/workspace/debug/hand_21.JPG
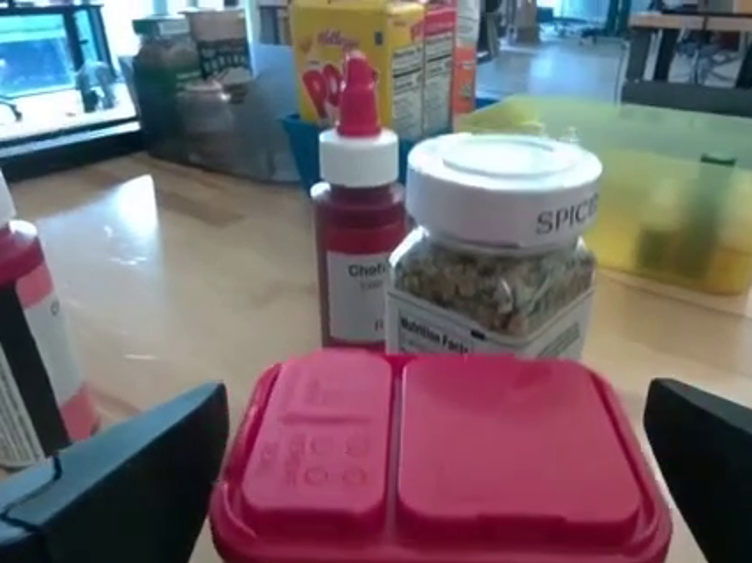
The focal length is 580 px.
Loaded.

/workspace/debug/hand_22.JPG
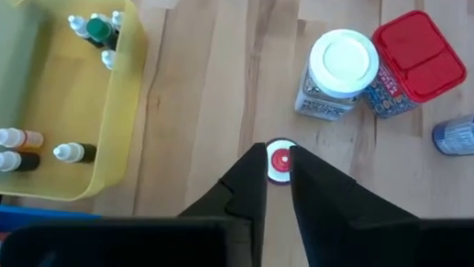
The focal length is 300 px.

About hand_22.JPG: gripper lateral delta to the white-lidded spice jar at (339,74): Right: 4.7 centimetres.
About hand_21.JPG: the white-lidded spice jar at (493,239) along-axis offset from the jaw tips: 2.3 centimetres.
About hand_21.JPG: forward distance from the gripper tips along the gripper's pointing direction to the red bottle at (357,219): 10.6 centimetres.
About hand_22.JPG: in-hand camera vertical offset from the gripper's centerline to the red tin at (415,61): Up: 1.1 centimetres.
